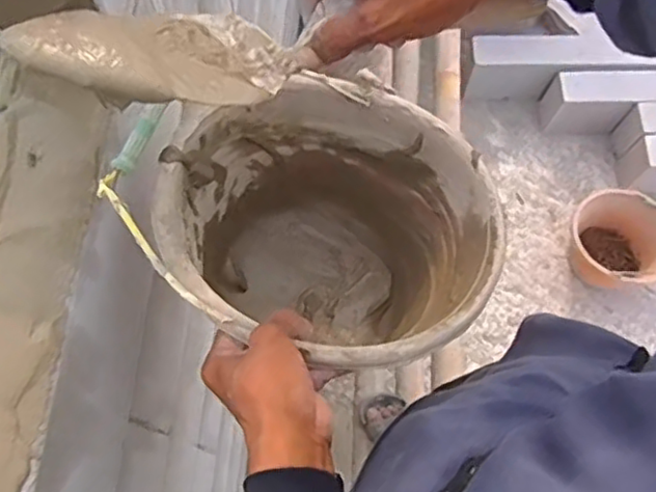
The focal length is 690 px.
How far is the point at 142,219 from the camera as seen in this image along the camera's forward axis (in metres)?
0.564

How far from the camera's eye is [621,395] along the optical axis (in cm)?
36.3

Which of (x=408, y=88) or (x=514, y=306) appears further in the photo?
(x=514, y=306)

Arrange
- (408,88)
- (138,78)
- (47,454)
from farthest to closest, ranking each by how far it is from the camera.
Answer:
(408,88) > (47,454) > (138,78)

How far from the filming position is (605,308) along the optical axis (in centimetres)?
205.3

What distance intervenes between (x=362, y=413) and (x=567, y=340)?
3.015 ft

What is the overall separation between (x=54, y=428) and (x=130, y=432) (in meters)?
0.214

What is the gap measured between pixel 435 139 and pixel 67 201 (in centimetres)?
31.7

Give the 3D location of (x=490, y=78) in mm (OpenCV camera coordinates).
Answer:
(522, -539, 2231)

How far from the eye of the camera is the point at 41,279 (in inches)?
18.88

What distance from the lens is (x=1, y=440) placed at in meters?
0.448

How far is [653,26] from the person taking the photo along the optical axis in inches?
14.60

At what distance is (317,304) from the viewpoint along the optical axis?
0.724 meters

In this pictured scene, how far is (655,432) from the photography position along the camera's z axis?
0.314m

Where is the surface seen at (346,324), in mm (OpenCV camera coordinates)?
(19, 81, 721)

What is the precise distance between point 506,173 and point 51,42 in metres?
1.980

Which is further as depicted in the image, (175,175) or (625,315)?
(625,315)

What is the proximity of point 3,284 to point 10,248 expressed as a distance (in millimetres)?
27

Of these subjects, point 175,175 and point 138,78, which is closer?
point 138,78

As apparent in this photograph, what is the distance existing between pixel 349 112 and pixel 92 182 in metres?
0.248

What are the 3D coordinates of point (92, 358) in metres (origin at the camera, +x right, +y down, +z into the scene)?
(-0.181, 0.087, 0.533)

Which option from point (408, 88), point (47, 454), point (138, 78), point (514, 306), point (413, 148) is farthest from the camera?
point (514, 306)

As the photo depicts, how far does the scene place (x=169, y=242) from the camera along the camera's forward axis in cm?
52.7
